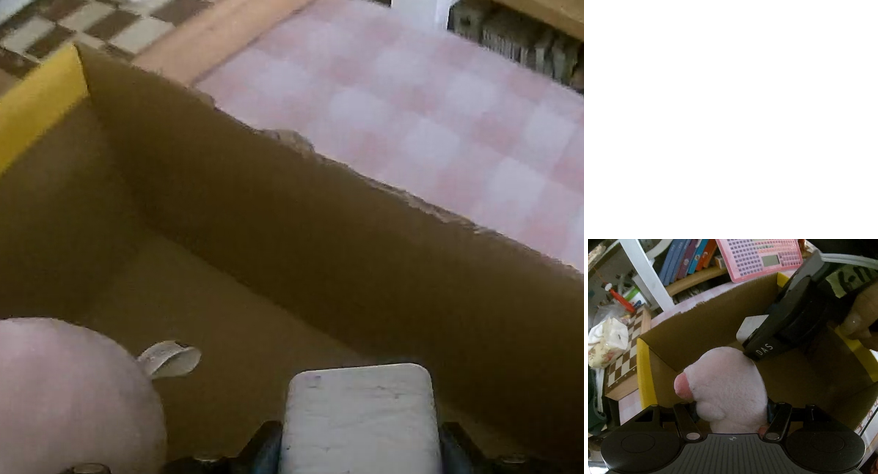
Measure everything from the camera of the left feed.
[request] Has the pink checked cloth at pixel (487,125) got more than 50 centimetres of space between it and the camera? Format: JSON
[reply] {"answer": false}
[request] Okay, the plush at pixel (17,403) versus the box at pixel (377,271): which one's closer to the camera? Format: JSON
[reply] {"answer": "plush"}
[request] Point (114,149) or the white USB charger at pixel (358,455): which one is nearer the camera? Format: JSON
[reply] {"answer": "white USB charger at pixel (358,455)"}
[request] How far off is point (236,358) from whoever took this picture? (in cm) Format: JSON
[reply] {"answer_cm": 23.4}
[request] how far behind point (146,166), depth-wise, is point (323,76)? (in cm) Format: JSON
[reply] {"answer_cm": 12.2}
